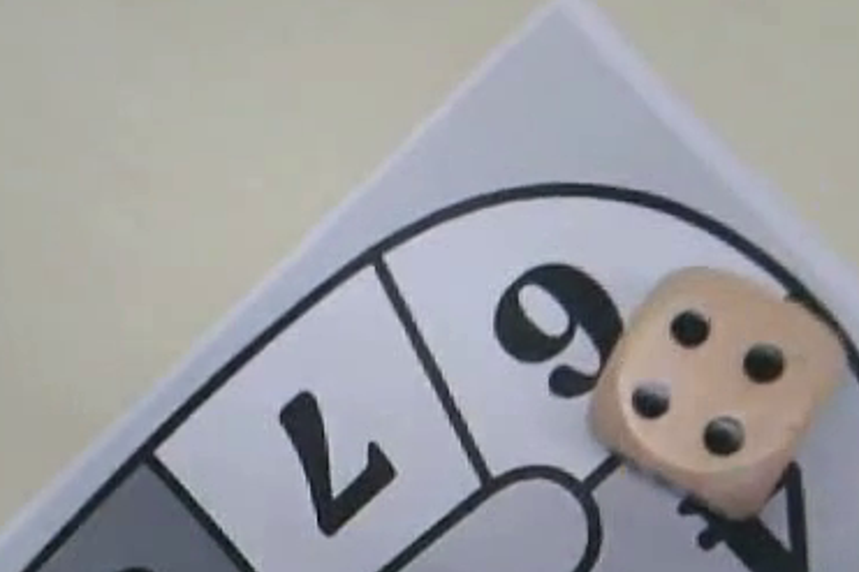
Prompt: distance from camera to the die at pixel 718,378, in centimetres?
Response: 16.2 centimetres

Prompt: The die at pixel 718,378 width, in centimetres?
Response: 2.8 centimetres

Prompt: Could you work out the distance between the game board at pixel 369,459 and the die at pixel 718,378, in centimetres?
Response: 6.6 centimetres

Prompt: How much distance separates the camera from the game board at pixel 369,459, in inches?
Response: 8.0 inches

